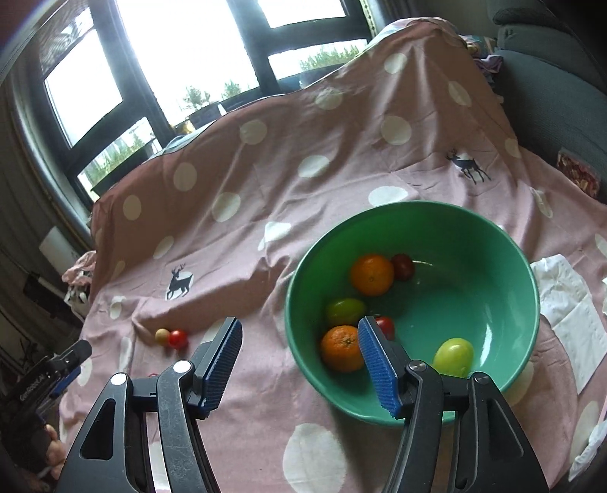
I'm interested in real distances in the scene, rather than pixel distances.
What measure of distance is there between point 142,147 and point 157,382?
134.8 centimetres

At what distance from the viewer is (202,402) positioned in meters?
0.060

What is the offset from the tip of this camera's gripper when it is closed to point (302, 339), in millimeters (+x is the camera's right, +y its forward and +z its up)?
(-1, 41, -23)

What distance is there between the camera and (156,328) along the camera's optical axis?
0.964ft

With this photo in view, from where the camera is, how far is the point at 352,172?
0.427 m

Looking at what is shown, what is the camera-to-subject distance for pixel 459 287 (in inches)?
8.03

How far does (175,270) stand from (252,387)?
301 mm

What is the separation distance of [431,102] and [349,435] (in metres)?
0.557

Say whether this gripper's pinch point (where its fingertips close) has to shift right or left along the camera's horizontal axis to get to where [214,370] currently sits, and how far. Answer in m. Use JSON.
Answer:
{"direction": "left", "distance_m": 0.033}

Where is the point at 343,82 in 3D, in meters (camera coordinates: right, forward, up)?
(0.097, 0.439, 0.430)

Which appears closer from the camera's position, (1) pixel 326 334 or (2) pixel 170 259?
(1) pixel 326 334

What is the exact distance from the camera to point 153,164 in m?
0.477

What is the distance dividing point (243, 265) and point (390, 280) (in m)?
0.200

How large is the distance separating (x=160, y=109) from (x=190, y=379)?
1254mm

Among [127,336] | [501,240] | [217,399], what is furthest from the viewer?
[127,336]

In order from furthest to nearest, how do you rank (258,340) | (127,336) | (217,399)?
(127,336) → (258,340) → (217,399)

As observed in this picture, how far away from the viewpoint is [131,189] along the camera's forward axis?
49.0 cm

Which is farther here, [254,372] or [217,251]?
[217,251]

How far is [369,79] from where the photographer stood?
0.419 metres

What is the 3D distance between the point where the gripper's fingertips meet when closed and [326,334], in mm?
77

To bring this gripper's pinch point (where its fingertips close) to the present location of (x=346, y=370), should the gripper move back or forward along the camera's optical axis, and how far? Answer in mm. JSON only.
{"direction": "forward", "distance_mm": 50}

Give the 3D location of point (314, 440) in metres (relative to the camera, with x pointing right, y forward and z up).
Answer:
(0.009, 0.140, -0.137)

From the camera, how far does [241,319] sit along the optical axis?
0.286 meters

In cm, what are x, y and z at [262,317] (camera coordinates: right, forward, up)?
(-4.8, 26.8, -6.8)

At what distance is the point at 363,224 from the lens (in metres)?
0.230

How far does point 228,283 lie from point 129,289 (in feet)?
1.073
